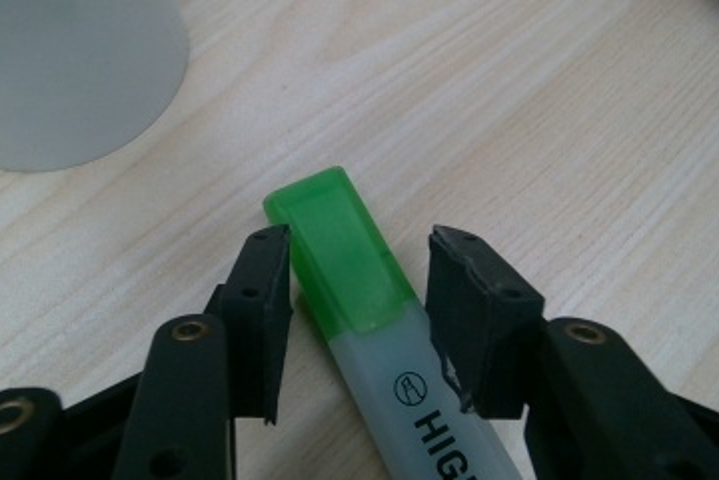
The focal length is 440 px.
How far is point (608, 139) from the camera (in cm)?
13.6
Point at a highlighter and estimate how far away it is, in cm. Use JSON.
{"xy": [436, 443], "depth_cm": 9.1}
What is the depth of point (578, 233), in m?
0.124
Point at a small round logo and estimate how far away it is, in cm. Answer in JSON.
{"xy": [410, 385], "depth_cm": 9.5}
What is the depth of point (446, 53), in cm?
14.6
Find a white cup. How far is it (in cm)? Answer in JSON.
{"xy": [38, 79], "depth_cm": 9.8}
